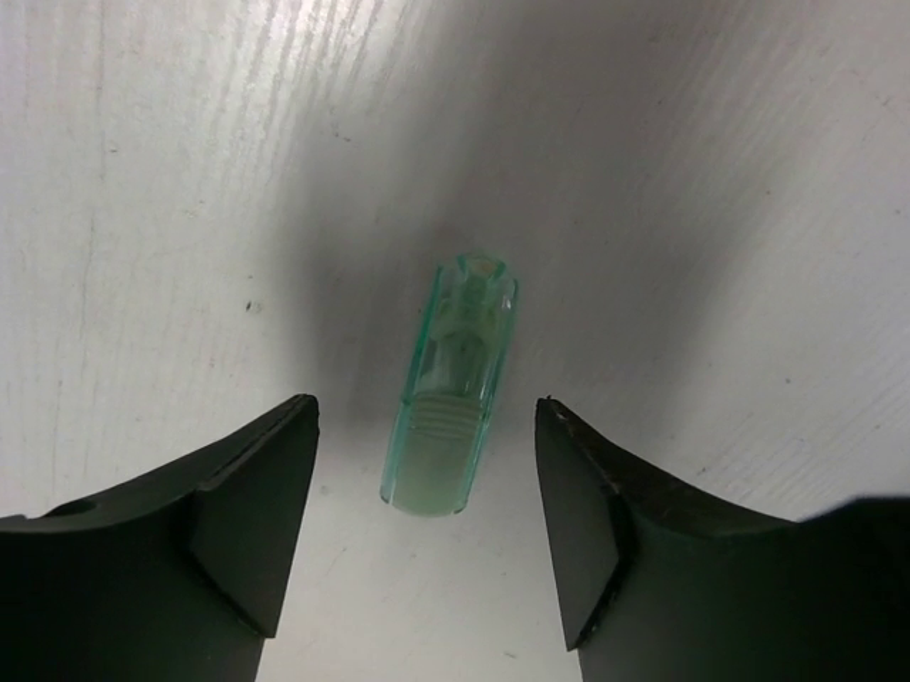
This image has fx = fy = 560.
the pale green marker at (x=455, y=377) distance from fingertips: 1.3 cm
